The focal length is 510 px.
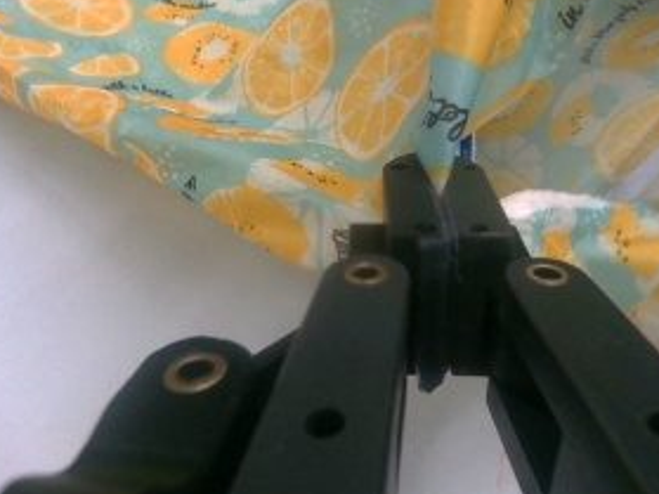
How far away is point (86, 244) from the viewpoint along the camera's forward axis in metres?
0.233

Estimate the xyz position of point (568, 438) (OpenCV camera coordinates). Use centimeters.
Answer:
(2.8, 2.2, 5.7)

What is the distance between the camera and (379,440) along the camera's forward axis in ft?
0.167

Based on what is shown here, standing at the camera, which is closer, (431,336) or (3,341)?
(431,336)

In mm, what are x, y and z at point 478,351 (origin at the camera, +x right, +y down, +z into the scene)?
(26, 18, 88)

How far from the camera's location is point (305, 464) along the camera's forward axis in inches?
1.93

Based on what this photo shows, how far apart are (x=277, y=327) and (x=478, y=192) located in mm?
145

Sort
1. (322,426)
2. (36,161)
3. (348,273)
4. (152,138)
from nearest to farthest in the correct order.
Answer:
(322,426) < (348,273) < (152,138) < (36,161)

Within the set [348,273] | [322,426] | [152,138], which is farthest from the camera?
[152,138]

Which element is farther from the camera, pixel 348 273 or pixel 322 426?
pixel 348 273

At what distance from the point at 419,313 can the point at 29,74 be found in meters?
0.215

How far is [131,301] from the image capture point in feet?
0.736

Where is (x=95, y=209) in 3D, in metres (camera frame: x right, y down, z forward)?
(-0.103, -0.017, 0.242)

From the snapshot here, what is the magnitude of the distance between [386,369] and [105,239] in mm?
204

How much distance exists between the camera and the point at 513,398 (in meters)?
0.079

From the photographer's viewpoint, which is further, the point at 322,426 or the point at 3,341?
the point at 3,341

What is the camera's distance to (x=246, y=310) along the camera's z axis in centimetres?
23.2

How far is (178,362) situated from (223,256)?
0.180 metres

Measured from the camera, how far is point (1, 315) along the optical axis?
0.694ft

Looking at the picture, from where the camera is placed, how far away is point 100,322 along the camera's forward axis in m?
0.217

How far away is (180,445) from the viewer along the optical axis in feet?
0.178

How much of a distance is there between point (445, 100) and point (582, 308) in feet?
0.181
